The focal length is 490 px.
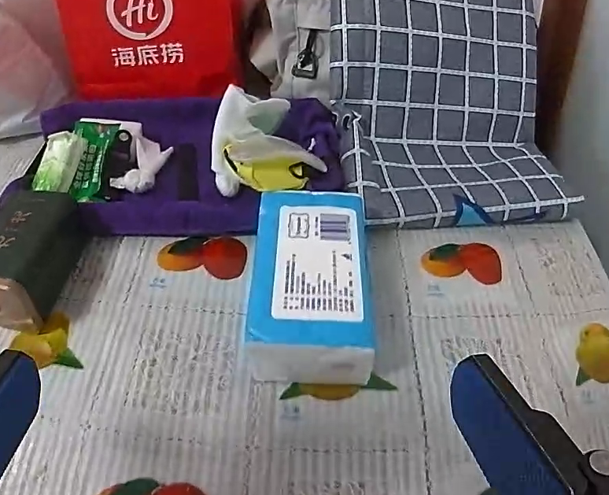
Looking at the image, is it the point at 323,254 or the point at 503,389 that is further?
the point at 323,254

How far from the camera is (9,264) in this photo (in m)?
0.344

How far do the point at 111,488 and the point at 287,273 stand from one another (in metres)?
0.203

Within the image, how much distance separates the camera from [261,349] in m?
0.324

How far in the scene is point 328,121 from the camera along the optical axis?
0.558 metres

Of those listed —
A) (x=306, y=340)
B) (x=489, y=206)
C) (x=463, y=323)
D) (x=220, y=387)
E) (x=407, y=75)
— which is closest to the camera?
(x=306, y=340)

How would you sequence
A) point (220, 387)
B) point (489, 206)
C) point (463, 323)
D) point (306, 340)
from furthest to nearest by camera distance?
point (489, 206), point (463, 323), point (220, 387), point (306, 340)

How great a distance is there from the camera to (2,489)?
10.66 inches

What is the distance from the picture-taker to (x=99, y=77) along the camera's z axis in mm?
581

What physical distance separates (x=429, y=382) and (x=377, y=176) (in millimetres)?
226

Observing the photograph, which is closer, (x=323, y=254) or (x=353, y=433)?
(x=353, y=433)

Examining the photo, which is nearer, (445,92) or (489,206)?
(489,206)

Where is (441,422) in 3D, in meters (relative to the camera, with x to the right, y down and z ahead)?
(0.104, 0.131, 0.337)

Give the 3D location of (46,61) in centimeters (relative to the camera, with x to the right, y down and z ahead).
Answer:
(-34.9, -25.3, 55.7)

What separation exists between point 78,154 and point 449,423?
44.1 cm

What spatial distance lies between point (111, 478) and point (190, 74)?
0.484 metres

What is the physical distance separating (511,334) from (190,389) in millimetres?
273

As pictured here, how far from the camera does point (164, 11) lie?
1.704ft

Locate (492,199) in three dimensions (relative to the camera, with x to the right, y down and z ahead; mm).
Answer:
(196, -47, 476)

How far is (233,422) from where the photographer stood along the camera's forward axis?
1.090ft

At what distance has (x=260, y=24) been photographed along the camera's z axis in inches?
24.15

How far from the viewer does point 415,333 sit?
0.396 meters

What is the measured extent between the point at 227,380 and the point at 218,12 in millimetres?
423
